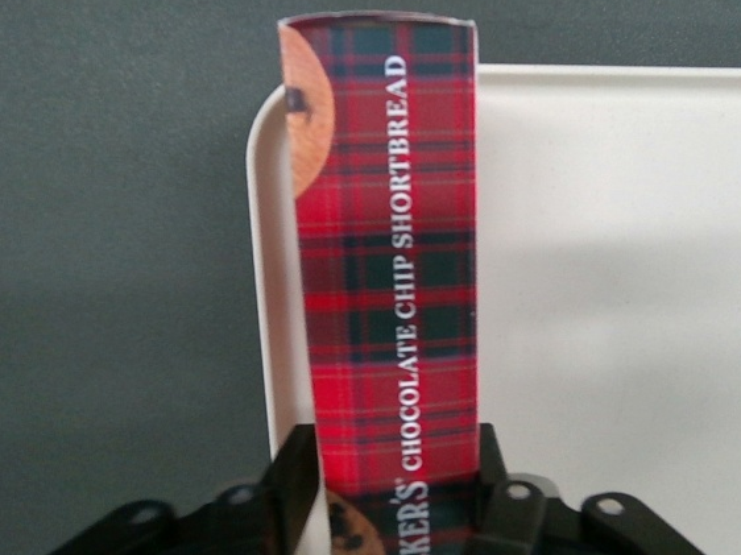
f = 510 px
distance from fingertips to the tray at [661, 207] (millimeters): 141
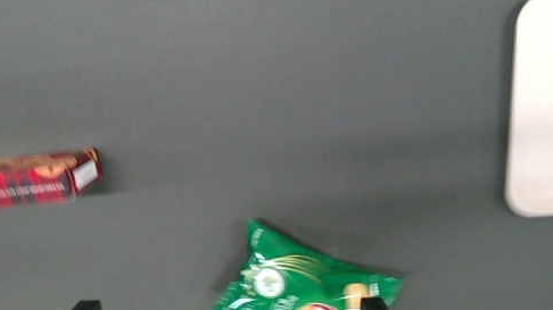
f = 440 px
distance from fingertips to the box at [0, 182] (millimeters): 430
